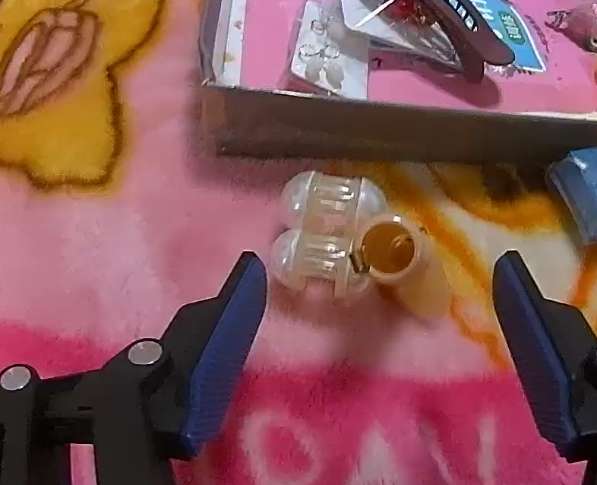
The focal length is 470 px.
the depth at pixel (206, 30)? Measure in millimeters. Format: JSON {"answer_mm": 177}
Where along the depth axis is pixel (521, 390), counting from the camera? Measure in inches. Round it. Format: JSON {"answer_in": 6}
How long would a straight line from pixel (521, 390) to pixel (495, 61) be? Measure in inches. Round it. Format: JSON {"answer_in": 6}
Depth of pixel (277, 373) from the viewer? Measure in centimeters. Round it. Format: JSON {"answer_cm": 15}
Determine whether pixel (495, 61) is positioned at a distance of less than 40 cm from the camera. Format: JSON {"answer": true}
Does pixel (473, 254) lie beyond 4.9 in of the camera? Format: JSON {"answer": true}
